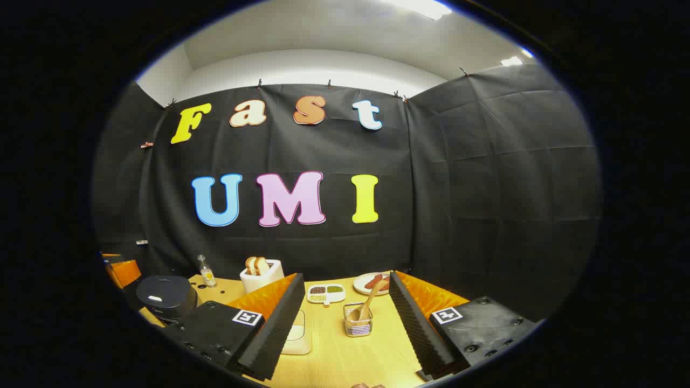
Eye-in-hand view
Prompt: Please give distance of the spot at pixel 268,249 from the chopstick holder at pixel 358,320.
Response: 0.652 metres

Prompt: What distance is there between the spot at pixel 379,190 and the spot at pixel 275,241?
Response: 0.709 metres

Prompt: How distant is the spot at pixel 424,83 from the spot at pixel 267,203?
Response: 2.320 metres

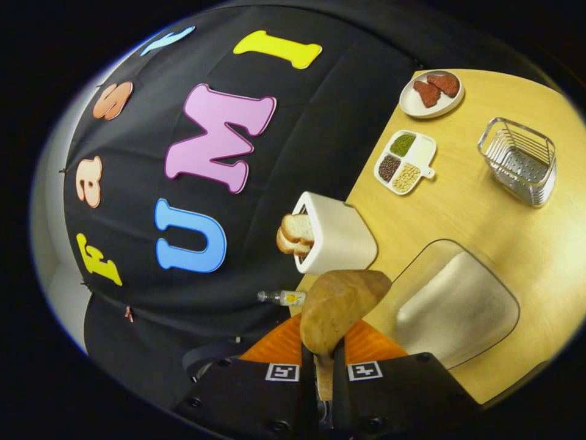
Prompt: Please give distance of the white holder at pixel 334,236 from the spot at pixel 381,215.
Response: 0.161 metres

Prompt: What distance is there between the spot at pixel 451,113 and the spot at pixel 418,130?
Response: 0.112 metres

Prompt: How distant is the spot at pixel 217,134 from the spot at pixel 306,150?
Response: 0.303 metres

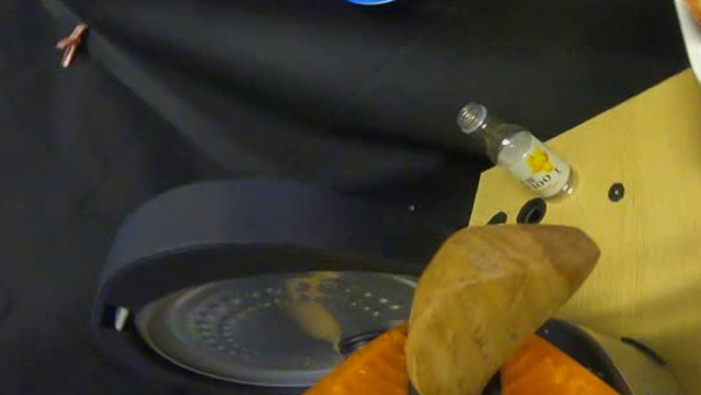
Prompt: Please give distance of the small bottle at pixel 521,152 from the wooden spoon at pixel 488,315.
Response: 0.454 metres

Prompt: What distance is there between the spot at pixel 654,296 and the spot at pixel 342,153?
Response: 0.629 metres

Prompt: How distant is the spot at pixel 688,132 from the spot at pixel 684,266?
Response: 0.200 metres

